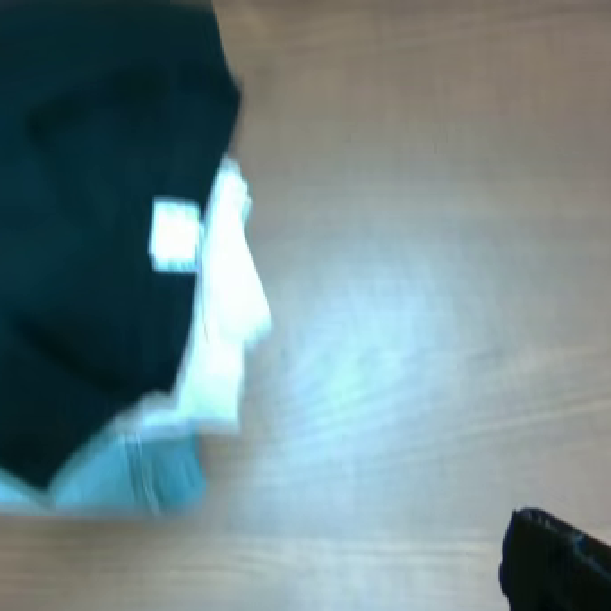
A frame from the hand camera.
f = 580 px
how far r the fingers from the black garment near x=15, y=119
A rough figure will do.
10 inches

